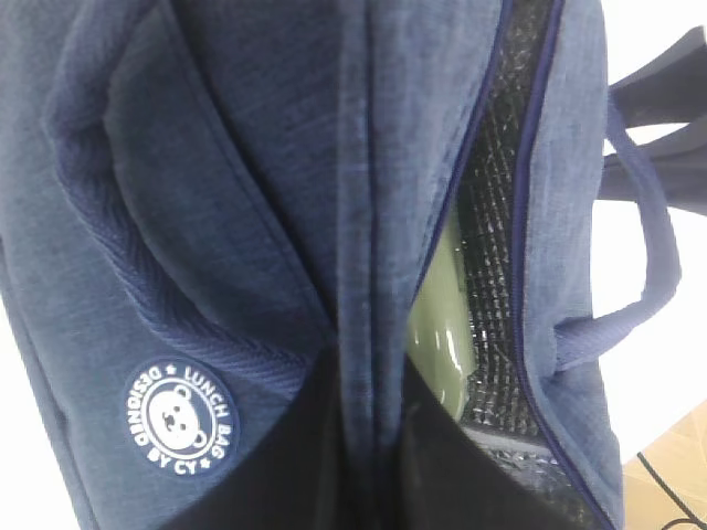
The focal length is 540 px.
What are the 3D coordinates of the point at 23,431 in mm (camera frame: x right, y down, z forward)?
(-145, 81, 241)

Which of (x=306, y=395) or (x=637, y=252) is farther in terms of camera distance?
(x=637, y=252)

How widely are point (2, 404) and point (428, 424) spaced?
0.227m

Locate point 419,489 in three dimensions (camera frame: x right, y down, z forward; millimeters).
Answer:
(8, 30, 69)

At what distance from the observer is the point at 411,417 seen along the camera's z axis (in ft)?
0.284

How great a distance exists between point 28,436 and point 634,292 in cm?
37.7

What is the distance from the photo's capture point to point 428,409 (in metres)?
0.091

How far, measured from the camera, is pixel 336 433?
0.084m

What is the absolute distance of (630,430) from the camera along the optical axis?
39.1cm

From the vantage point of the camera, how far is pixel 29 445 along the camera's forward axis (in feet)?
0.792

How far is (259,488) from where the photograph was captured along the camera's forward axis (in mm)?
69

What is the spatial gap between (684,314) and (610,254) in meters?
0.089

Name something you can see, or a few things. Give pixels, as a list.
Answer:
- lunch box (438,331)
- round white bear logo (178,417)

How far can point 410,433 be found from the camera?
8.3cm

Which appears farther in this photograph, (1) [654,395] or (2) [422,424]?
(1) [654,395]

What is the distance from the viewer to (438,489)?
6.9 cm

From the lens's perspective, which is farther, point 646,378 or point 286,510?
point 646,378

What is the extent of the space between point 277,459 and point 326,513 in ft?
0.048
